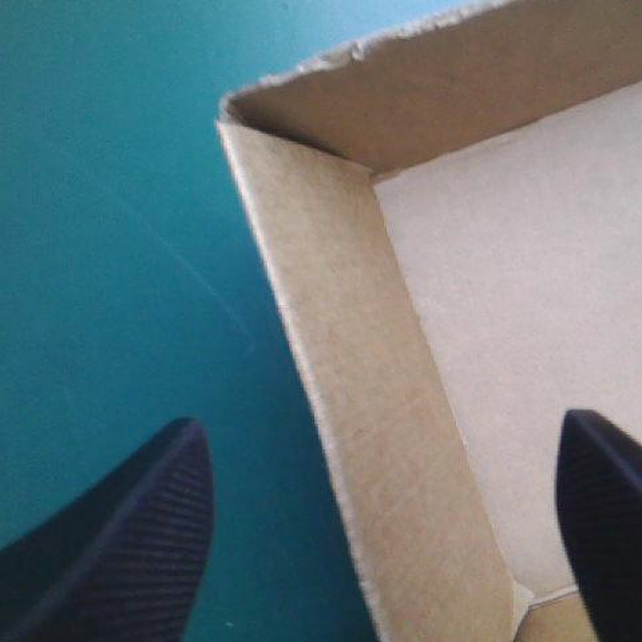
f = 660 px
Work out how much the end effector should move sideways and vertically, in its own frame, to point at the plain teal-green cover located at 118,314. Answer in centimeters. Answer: 11.4 cm left, 4.2 cm down.
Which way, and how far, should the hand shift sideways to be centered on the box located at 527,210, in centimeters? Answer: 6.0 cm right.
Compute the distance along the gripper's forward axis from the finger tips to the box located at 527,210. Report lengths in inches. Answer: 6.3 in.
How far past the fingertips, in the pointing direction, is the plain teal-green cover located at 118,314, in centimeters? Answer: 16.8 cm.
